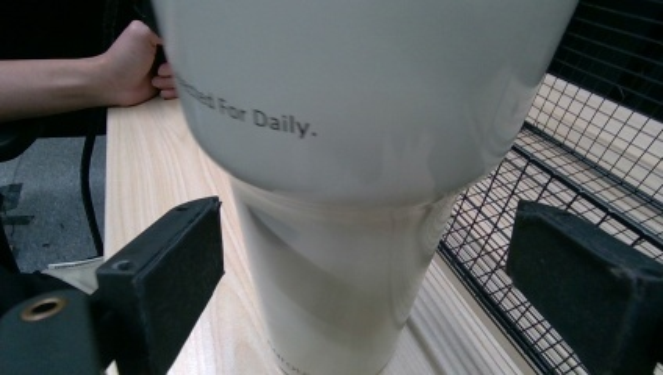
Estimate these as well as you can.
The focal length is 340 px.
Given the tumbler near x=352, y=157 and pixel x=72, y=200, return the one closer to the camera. I'd say the tumbler near x=352, y=157.
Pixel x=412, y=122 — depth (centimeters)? Close to 6.3 centimeters.
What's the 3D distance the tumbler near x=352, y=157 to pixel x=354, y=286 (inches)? That's roughly 2.3 inches.
